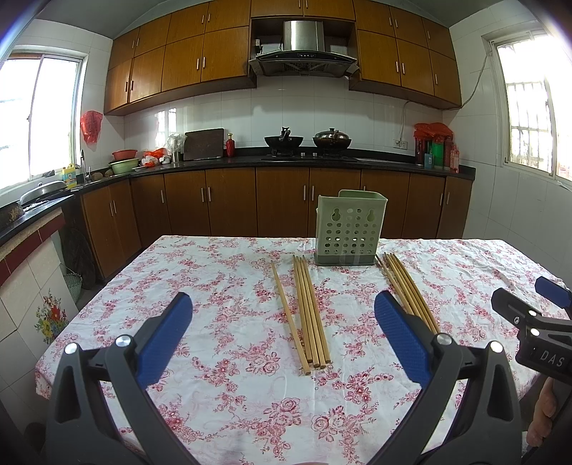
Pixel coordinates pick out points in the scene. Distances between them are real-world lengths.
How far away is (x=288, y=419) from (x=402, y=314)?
16.4 centimetres

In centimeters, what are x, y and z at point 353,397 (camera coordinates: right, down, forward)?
(7.2, 17.1, 17.3)

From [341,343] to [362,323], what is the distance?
0.05 metres

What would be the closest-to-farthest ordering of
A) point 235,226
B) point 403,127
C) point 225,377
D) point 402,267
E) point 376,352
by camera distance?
point 225,377
point 376,352
point 402,267
point 235,226
point 403,127

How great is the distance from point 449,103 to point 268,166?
187.3 centimetres

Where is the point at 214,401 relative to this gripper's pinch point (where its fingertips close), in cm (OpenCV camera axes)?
(-7.1, 13.7, 3.7)

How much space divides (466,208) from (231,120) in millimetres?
2377

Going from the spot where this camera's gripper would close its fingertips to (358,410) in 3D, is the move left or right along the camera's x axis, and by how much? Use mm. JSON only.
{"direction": "right", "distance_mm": 75}

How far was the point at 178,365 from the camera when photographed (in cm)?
20.5

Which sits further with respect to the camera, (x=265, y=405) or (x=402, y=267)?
(x=402, y=267)

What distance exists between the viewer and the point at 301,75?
1678 mm

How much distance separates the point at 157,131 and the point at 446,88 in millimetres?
2962

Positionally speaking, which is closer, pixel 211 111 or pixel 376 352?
pixel 376 352

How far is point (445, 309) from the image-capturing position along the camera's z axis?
0.920ft

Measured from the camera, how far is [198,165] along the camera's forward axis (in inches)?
60.06

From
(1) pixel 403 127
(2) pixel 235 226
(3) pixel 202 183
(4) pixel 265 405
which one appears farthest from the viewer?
(1) pixel 403 127

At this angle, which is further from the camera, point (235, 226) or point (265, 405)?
point (235, 226)

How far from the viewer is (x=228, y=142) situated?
6.123 ft

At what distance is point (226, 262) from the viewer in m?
0.44

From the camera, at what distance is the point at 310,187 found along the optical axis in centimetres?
151.8

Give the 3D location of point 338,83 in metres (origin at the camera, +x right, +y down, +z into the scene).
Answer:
(0.514, -1.421, 1.692)

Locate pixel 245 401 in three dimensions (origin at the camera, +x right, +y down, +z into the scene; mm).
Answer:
(-40, 171, 172)

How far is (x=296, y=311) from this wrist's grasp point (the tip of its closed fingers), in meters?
0.20

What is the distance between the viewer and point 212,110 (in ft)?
5.99

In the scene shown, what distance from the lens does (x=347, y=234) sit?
0.41 meters

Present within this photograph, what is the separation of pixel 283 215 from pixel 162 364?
1543mm

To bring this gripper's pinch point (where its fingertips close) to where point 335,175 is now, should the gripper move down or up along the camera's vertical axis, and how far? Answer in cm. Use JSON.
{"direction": "up", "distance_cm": 44.5}
